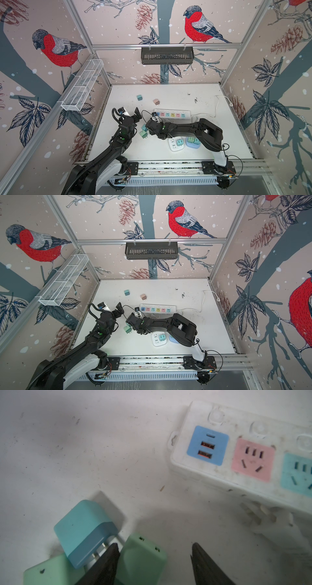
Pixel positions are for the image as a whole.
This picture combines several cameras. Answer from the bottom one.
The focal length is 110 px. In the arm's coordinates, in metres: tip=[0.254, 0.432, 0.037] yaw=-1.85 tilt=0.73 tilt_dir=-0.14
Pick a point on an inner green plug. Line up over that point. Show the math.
Inner green plug: at (143, 555)
Spot straight below the gripper: (154, 547)
Offset right in the picture ~ -0.009 m
Offset up in the picture ~ -0.006 m
Picture right, in the arm's axes = (cos(yaw), sin(yaw)) = (cos(-1.85), sin(-1.85)) = (-0.276, -0.961)
Picture up, in the arm's axes = (-sin(yaw), cos(yaw)) = (0.961, -0.276)
Move = offset right * picture right + offset up * picture up = -0.009 * (-0.276, -0.961) + (-0.006) * (0.961, -0.276) = (-0.003, 0.010) m
Target = tip + move = (0.254, 0.432) + (-0.003, 0.010) = (0.251, 0.442) m
Distance to move = sqrt((-0.003)**2 + 0.010**2) = 0.010 m
Lined up to begin with (within 0.02 m)? 0.010 < 0.02, so yes
